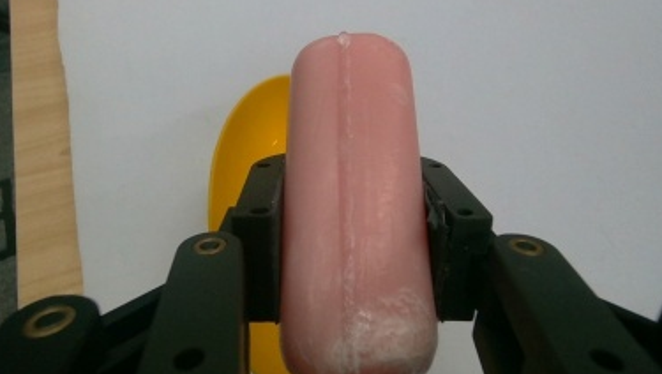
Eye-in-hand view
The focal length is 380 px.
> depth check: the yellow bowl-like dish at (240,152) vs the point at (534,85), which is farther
the point at (534,85)
